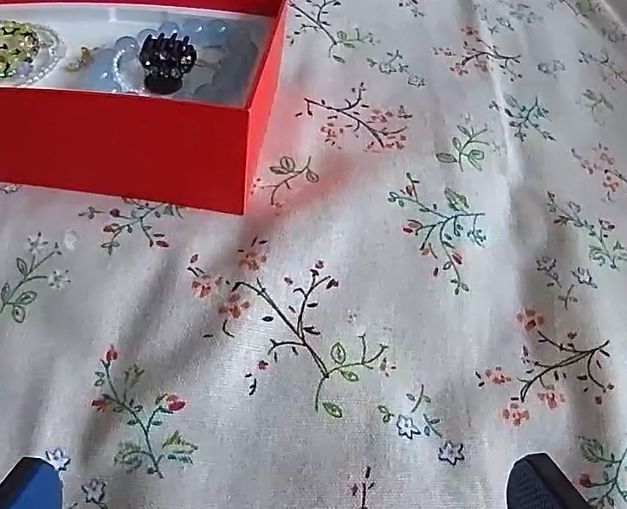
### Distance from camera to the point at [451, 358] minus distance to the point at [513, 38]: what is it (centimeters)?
roughly -12.1 cm

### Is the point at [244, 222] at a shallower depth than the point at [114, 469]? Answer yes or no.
no

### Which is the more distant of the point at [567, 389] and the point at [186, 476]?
the point at [567, 389]

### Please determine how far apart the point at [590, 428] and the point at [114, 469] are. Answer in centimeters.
roughly 17.2 cm

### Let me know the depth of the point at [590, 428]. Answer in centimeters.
roughly 17.5 cm

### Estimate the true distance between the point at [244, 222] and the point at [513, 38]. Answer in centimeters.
roughly 23.1 cm

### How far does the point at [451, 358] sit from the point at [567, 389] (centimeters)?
roughly 5.0 cm

